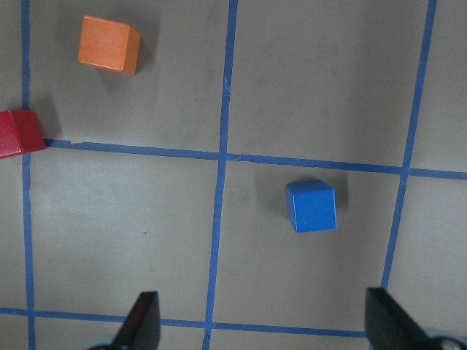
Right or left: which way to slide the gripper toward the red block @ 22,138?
My answer: left.
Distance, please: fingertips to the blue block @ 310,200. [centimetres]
About 24.4 centimetres.
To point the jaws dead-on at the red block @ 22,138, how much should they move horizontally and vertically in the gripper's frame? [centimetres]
Move 24.8 centimetres to the left and 7.4 centimetres up.
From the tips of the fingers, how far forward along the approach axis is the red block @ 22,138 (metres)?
0.223 metres or so.
